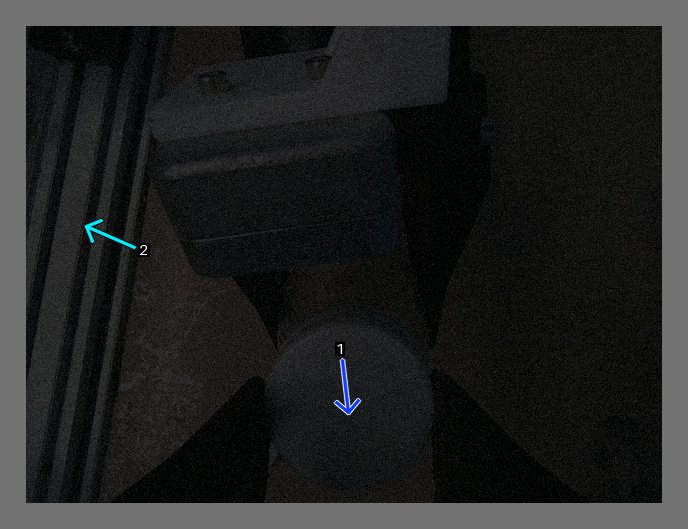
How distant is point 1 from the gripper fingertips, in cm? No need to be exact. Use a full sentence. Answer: Distance from the claw tips to point 1 is estimated at 1 centimetre.
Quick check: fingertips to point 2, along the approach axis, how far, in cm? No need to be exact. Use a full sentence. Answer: Measured along the approach axis, the fingertips are short of point 2 by 21 centimetres.
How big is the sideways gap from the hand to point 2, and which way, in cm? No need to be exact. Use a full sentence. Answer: The lateral move that lines the hand up with point 2 is 21 centimetres to the left.
